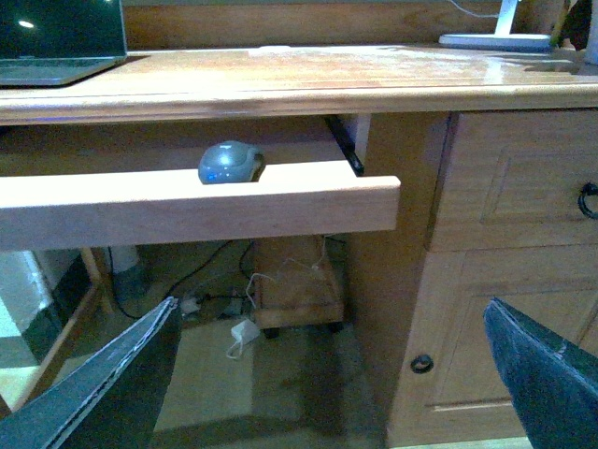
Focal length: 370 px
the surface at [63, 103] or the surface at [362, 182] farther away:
The surface at [63, 103]
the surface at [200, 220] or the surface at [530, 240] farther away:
The surface at [530, 240]
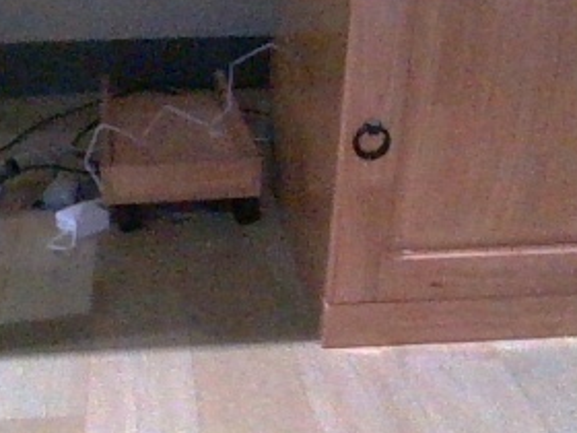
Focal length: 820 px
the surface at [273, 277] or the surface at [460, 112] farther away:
The surface at [273, 277]
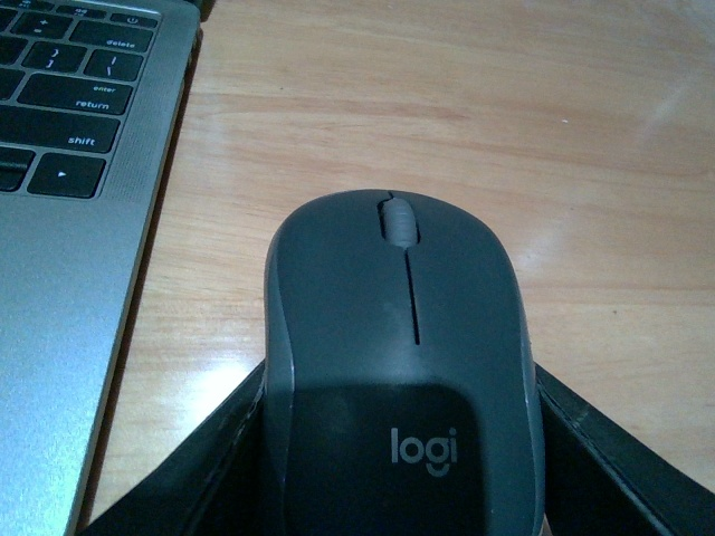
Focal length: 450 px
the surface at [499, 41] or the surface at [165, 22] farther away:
The surface at [499, 41]
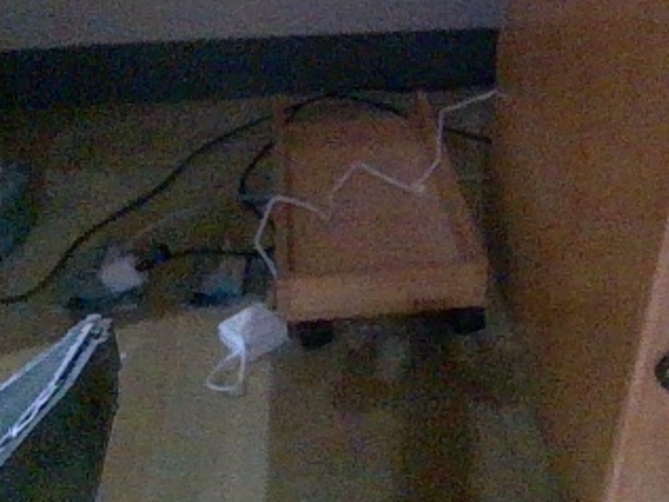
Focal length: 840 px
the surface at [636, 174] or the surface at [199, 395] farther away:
The surface at [199, 395]
